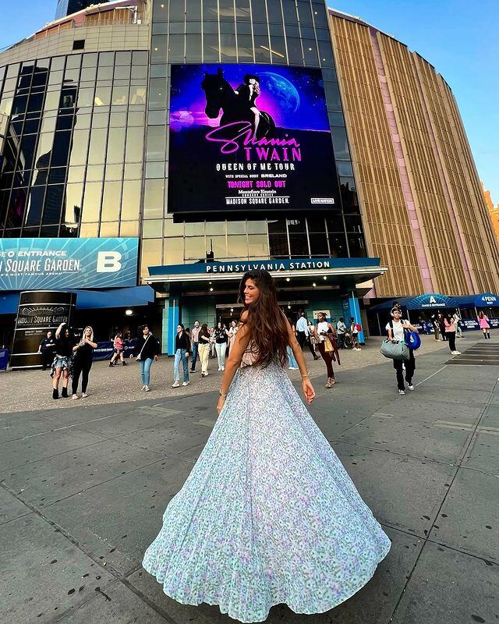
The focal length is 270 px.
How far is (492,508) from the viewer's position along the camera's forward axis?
6.80 ft

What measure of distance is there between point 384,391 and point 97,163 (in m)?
29.4

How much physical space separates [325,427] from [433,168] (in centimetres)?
4167

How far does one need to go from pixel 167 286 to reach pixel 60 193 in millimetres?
15498

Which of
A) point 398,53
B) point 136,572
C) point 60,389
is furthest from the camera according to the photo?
point 398,53

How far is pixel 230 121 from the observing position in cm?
2139

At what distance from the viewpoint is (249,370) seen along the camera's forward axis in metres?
1.87

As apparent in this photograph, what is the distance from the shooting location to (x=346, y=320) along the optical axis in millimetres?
19734

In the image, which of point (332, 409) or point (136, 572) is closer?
point (136, 572)

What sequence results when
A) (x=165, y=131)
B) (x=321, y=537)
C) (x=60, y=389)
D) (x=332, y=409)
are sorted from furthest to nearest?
(x=165, y=131), (x=60, y=389), (x=332, y=409), (x=321, y=537)

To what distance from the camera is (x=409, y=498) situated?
2.24 meters

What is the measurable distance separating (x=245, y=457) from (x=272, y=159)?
74.9ft

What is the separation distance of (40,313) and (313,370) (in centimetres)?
1482

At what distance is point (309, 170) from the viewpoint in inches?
810

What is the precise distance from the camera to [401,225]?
28.7 metres

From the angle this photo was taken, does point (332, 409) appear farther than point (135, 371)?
No

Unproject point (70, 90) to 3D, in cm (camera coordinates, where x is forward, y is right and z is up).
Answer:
(2686, -1802, 2226)

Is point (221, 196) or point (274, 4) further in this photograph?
point (274, 4)

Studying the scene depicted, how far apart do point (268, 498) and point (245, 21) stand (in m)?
38.4

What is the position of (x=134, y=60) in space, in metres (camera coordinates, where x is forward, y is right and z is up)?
(26.83, -11.57, 25.29)

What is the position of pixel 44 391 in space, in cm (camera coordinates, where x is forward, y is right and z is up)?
(812, -626, -243)

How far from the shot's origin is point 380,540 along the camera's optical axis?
1.54 m

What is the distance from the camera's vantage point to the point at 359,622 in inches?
49.9
